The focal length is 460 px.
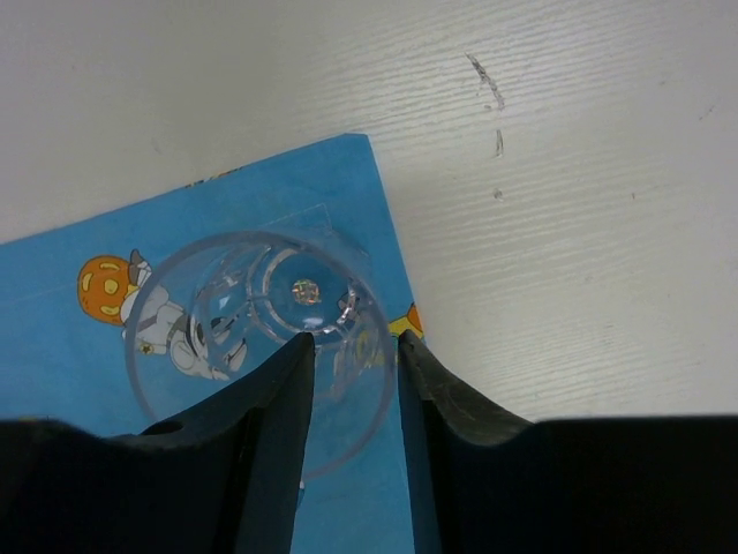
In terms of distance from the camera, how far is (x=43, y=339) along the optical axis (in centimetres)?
23.5

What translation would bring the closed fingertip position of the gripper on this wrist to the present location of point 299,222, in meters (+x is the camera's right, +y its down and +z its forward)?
(-0.029, -0.047, 0.067)

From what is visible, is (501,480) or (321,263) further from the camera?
(321,263)

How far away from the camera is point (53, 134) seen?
0.21 metres

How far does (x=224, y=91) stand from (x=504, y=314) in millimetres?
168

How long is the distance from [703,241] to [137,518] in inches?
9.85

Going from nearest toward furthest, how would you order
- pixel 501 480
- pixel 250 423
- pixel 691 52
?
pixel 501 480, pixel 250 423, pixel 691 52

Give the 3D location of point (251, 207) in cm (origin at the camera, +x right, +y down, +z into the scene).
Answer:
(-5.6, -3.4, 21.5)

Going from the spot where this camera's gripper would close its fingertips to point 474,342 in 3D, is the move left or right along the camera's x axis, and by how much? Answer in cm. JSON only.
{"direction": "right", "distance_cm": 5.7}

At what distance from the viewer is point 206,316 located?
22.9 cm

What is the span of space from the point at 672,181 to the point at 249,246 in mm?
199

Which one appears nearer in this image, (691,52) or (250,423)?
(250,423)

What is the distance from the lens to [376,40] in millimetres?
196

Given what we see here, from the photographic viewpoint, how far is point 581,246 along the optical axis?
21.5 cm

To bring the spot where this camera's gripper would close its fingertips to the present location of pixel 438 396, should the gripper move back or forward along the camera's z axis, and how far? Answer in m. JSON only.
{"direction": "back", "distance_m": 0.060}

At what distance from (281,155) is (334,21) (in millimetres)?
61

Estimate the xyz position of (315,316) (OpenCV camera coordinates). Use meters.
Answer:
(-0.028, 0.018, 0.226)

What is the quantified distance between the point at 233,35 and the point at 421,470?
0.639ft

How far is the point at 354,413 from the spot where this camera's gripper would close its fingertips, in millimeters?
102

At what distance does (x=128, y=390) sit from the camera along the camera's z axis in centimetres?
24.0

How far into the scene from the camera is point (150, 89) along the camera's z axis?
0.670 feet

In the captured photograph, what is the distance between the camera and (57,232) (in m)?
0.22

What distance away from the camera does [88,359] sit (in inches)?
9.33

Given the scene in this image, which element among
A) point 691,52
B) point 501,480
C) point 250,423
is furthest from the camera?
point 691,52

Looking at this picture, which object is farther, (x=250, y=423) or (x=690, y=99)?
(x=690, y=99)

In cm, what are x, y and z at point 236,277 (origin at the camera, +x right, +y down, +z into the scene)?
(-6.6, -0.1, 22.3)

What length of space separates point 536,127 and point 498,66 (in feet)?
0.10
